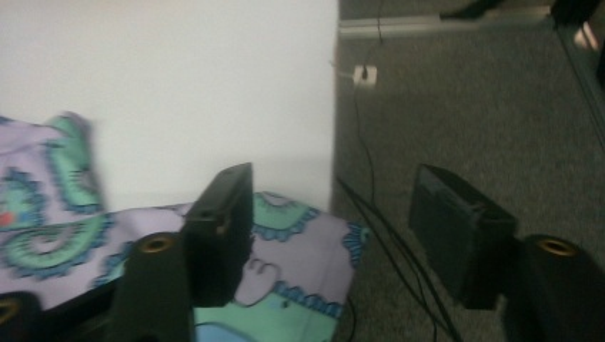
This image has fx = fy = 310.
estimated depth of the point at column 246, row 178:
3.5 inches.
depth of the sleeve cuff near column 300, row 257:
5.4 inches.
the sleeve cuff near column 300, row 257–the point at column 498, row 148 distance:
34.0 inches.
closer to camera (the point at column 310, row 294 vs the point at column 547, row 97):
The point at column 310, row 294.
Euclidean distance the point at column 547, row 97 to the point at column 187, row 178:
41.3 inches.
depth to the point at column 53, row 60:
9.5 inches.
camera depth of the point at column 187, row 178:
6.7 inches.
camera distance difference the point at column 498, row 148 vs the point at column 230, row 257:
29.2 inches.
